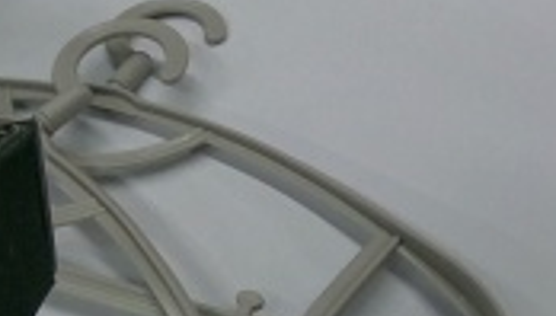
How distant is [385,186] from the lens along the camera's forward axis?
0.288 meters

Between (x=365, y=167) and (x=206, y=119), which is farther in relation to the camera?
(x=206, y=119)

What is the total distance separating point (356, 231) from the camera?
10.70 inches

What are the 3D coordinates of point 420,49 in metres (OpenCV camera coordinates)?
(0.072, -0.055, 0.346)

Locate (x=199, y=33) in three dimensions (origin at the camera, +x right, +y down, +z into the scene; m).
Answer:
(-0.042, -0.068, 0.379)

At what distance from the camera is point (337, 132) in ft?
1.026

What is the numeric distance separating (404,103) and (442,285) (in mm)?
102

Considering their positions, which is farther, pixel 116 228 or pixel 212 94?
pixel 212 94

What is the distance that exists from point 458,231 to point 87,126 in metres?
0.180

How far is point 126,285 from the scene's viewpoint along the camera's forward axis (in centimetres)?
26.5

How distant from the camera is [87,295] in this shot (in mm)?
266

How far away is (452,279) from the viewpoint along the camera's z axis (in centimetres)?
24.7

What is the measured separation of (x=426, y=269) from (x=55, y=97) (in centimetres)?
18.0

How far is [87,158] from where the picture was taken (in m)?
0.316

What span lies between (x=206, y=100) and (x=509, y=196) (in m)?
0.150

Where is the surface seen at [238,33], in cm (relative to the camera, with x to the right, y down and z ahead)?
(-2.1, -6.8, 37.4)

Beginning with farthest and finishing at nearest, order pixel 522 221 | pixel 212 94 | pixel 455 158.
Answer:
pixel 212 94, pixel 455 158, pixel 522 221

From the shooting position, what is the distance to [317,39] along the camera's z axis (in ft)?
1.184

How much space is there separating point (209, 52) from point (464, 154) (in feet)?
0.481

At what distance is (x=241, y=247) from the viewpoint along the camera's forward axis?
0.277 metres

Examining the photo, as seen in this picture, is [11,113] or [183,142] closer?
[183,142]

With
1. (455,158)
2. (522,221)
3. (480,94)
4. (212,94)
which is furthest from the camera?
(212,94)

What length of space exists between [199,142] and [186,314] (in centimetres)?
9.1
